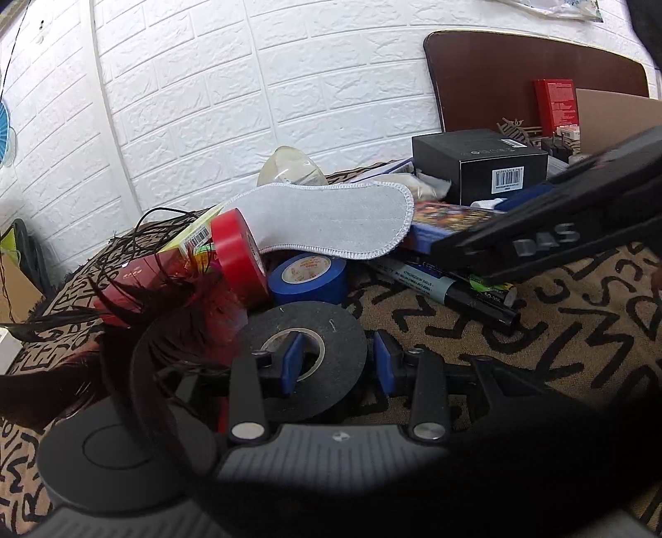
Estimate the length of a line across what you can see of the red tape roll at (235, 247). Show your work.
Real span: about 6.5 cm
Edge pixels: (222, 213), (257, 305)
Apparent span = sqrt((257 - 222)^2 + (305 - 213)^2) = 98 px
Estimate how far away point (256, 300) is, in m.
0.20
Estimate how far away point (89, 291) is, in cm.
32.5
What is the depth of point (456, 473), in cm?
4.6
